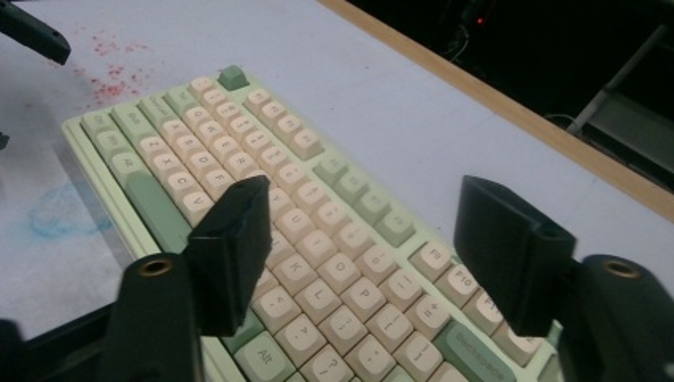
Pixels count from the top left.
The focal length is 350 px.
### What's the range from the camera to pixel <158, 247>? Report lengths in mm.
About 182 mm

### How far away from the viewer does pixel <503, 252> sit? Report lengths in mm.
About 81 mm

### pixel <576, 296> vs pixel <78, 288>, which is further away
Pixel <78, 288>

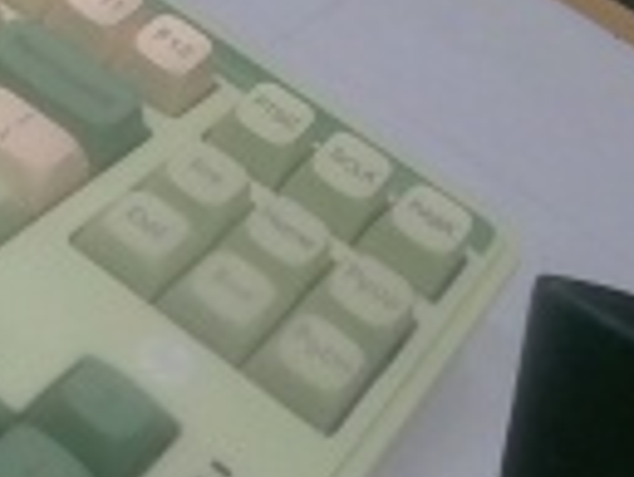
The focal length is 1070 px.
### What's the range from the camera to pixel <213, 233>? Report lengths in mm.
About 203 mm

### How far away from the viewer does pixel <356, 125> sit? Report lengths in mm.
About 253 mm

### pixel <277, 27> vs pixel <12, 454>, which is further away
Pixel <277, 27>

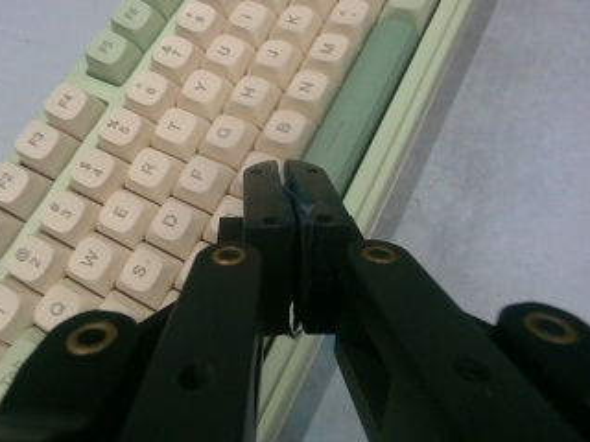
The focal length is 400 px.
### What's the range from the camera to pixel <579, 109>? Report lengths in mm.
About 163 mm

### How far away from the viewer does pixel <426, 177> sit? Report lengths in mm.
About 160 mm

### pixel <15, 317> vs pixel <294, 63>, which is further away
Pixel <294, 63>

